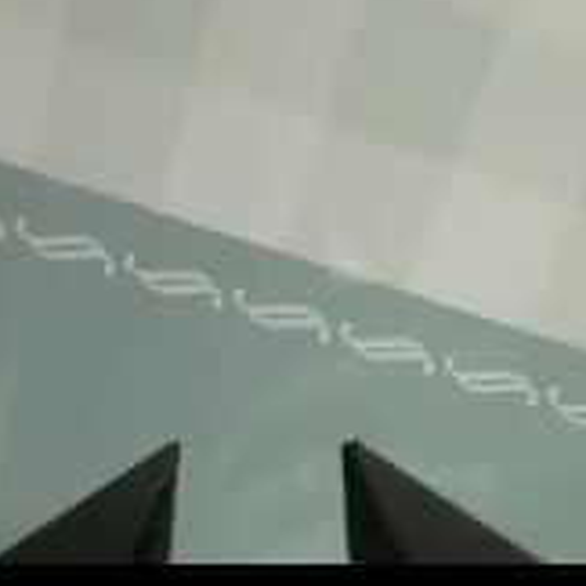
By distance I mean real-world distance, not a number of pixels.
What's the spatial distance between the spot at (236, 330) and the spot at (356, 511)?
about 9.9 cm
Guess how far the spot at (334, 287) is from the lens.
about 26.1 cm
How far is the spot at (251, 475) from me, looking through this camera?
about 27.9 cm
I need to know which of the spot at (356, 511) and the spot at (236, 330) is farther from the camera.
the spot at (236, 330)
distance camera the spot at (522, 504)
about 27.9 cm
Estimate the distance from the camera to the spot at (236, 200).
about 25.3 cm
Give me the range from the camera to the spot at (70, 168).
about 25.0 cm
